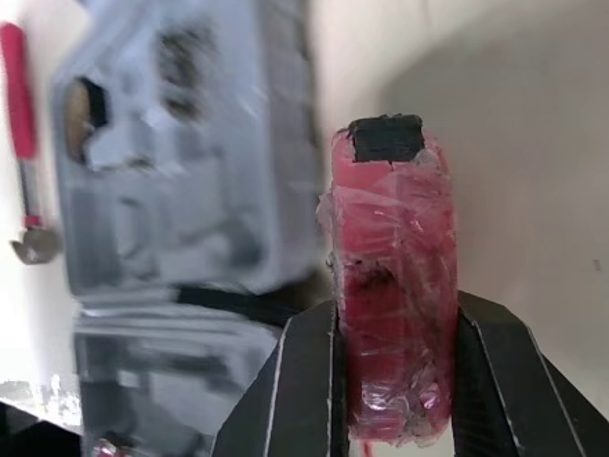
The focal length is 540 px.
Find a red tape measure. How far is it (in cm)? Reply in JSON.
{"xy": [392, 227], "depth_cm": 7.7}
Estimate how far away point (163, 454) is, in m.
0.244
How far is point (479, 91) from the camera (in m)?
0.118
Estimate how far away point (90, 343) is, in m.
0.284
